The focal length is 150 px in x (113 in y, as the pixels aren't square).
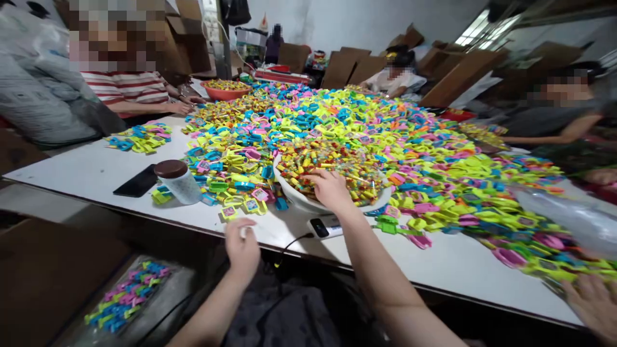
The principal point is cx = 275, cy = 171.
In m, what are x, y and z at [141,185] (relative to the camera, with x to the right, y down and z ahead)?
(-0.420, 0.060, 0.469)

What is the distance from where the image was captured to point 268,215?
0.452 meters

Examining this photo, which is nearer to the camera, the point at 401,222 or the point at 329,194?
the point at 329,194

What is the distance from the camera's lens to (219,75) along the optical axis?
1.260 m

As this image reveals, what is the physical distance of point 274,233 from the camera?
0.412m

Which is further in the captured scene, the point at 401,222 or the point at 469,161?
the point at 469,161

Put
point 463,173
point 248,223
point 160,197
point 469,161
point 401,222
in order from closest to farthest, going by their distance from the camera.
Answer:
point 248,223
point 160,197
point 401,222
point 463,173
point 469,161

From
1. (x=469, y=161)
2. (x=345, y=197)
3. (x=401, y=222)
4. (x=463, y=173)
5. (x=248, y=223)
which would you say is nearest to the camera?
(x=248, y=223)

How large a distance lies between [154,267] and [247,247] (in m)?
0.780

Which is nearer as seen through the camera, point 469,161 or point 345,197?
point 345,197

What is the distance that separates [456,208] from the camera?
492 millimetres

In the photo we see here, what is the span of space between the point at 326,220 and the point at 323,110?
61.9cm

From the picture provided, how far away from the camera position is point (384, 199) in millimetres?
393

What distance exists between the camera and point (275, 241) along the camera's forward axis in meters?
0.393

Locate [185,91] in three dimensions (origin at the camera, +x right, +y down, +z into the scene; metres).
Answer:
(-0.860, -1.009, 1.430)

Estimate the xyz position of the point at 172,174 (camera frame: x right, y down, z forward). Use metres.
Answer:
(-0.228, 0.010, 0.332)

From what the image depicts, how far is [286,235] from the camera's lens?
40.7cm

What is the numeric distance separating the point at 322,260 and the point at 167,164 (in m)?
0.482

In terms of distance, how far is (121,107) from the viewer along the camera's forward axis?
0.785m

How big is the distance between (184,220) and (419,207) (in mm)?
768

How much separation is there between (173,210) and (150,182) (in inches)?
6.07

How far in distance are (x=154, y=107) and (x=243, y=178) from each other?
89.1cm

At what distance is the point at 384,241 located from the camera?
1.832 ft
